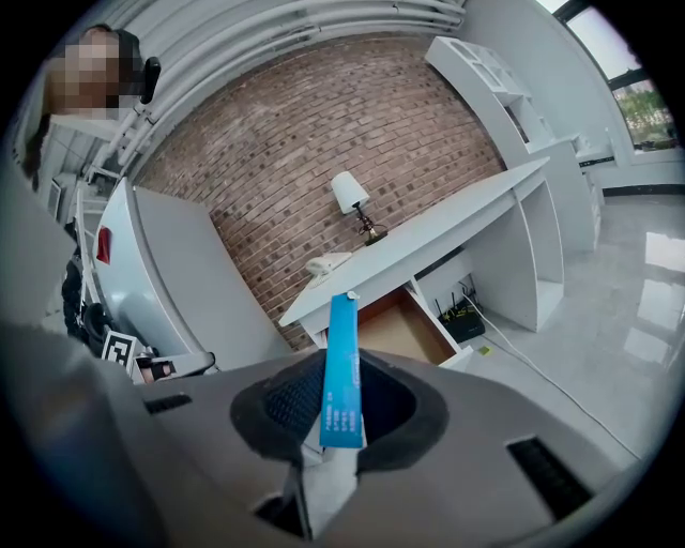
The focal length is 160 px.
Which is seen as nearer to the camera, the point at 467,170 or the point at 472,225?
the point at 472,225

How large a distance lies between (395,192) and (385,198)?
0.07m

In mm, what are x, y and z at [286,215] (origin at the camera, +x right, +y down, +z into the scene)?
(-326, -324, 880)

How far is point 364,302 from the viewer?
406 mm

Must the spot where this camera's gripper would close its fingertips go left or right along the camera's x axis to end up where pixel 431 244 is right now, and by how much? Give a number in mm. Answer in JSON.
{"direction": "right", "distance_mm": 227}

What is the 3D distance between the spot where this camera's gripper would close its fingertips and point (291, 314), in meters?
0.32

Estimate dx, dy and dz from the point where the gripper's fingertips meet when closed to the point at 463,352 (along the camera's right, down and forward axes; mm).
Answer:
(211, 84, 110)

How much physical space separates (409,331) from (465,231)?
0.32m

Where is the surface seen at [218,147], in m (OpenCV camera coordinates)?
(-0.844, -0.850, 0.772)

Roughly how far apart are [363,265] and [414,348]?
275mm

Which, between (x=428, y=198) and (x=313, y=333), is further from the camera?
(x=428, y=198)

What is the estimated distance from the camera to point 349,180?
71.3 centimetres

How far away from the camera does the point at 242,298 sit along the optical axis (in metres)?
0.77

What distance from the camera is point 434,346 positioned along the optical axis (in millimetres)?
376

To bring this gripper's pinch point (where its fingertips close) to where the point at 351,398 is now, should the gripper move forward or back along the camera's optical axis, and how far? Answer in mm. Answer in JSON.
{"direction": "back", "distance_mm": 29}

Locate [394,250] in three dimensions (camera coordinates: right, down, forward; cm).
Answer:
(13.8, -5.5, 41.7)

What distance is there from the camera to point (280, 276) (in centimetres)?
93.6

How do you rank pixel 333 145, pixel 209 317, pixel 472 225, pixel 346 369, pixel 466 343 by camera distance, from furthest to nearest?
1. pixel 333 145
2. pixel 466 343
3. pixel 209 317
4. pixel 472 225
5. pixel 346 369

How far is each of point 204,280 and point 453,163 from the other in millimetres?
1585

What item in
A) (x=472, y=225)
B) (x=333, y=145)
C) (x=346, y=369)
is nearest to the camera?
(x=346, y=369)

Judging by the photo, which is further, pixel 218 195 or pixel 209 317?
pixel 218 195

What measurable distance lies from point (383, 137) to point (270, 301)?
4.121 ft

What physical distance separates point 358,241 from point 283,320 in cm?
66.7

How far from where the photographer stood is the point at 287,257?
0.92 m

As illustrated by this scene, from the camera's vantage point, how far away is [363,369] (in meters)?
0.09

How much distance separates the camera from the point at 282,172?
2.745ft

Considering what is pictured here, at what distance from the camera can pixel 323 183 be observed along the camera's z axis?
33.86 inches
